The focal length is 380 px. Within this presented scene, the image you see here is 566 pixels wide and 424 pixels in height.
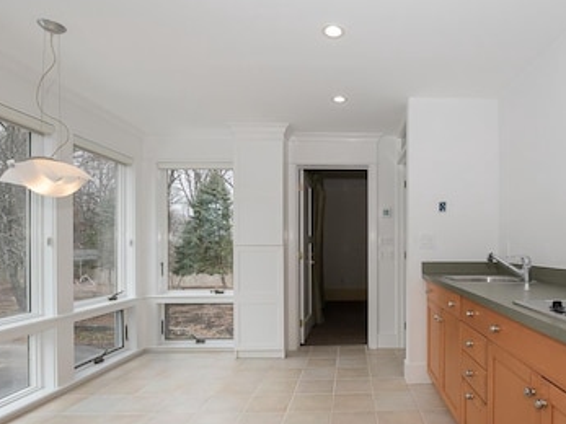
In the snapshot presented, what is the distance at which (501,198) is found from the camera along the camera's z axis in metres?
2.74

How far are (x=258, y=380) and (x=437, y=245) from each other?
1.91 m

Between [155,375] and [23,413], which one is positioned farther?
[155,375]

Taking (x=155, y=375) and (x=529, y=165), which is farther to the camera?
(x=155, y=375)

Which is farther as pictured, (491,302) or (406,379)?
(406,379)

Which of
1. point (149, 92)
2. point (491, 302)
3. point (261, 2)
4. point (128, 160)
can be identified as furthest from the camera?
point (128, 160)

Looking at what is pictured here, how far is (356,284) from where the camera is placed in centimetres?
741

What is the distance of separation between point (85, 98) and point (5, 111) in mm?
728

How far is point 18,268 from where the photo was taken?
315cm

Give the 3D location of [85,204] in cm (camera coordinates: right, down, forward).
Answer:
(-163, -2, 381)

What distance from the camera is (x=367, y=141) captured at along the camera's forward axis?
13.5 ft

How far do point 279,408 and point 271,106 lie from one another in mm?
2468

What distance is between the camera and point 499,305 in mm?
1300

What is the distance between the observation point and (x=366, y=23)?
82.8 inches

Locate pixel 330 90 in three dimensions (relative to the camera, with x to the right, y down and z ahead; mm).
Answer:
(419, -923, 3017)

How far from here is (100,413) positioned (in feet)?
9.20

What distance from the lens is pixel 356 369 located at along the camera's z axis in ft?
10.7

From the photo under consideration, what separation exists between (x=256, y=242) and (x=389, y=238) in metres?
1.41

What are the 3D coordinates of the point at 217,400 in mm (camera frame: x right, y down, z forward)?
(-445, 1424, 2847)

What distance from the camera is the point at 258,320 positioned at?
12.8 feet

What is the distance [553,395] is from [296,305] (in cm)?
338

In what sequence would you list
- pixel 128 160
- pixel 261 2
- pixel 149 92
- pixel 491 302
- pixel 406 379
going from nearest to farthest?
pixel 491 302 → pixel 261 2 → pixel 406 379 → pixel 149 92 → pixel 128 160

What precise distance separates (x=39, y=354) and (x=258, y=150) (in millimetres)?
2449
